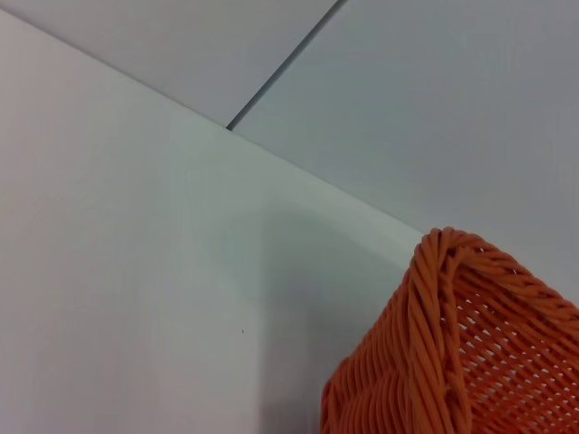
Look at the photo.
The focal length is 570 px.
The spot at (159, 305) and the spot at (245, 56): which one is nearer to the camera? The spot at (159, 305).
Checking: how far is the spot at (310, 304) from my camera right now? 323 millimetres.
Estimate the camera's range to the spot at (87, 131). 286 millimetres.
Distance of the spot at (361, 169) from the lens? 406 millimetres.
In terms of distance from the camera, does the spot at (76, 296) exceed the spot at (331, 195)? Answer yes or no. No.
